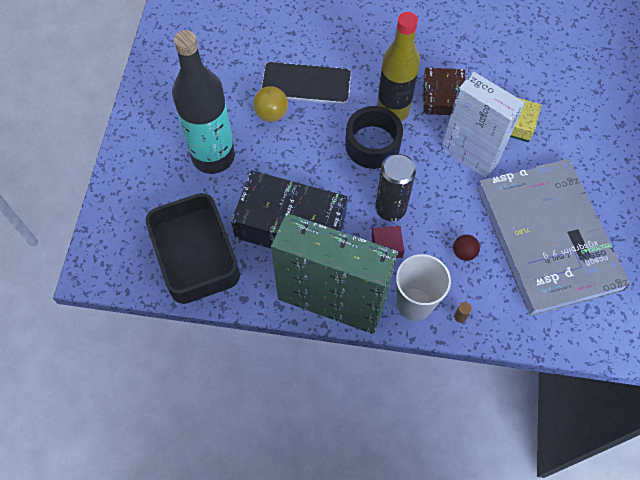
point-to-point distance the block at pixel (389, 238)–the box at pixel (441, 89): 30.8 centimetres
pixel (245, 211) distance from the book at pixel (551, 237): 49.1 centimetres
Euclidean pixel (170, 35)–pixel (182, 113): 34.4 centimetres
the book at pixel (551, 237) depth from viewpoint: 118.3 centimetres
